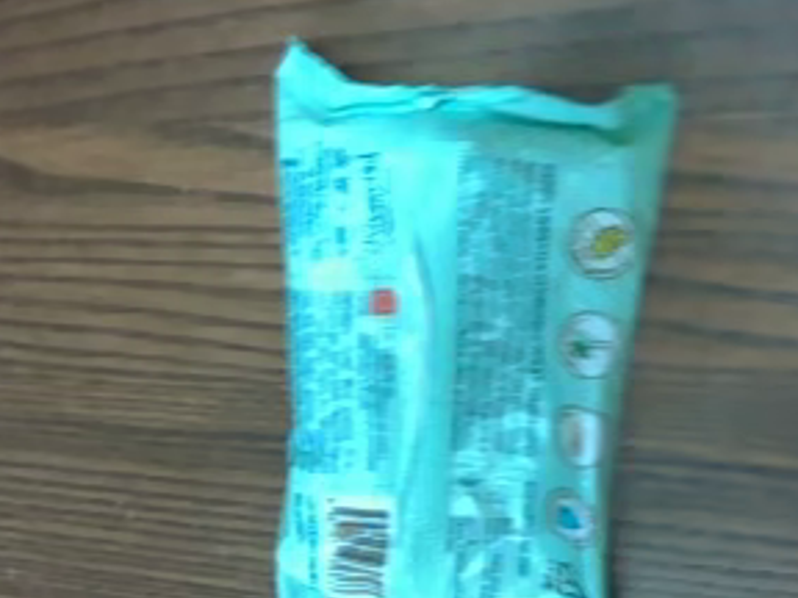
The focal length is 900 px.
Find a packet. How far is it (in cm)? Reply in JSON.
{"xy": [472, 195], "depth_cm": 16.8}
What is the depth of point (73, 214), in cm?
21.5
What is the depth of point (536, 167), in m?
0.164
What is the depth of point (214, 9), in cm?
19.7
